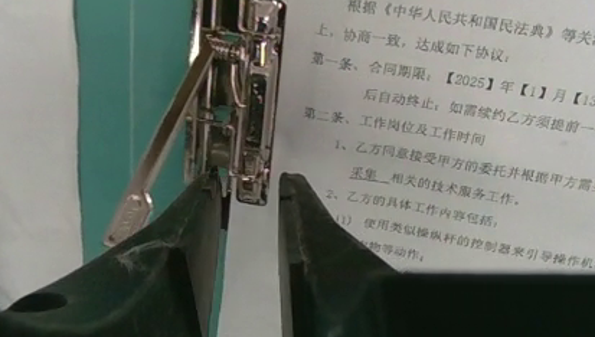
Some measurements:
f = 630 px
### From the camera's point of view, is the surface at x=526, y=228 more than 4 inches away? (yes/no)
Yes

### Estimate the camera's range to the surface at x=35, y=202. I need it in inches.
9.0 inches

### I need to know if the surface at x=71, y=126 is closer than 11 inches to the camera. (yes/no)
Yes

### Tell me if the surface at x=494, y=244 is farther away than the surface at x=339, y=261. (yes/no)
Yes

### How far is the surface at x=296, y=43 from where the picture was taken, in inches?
7.4 inches

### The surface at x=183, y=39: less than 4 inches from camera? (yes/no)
No

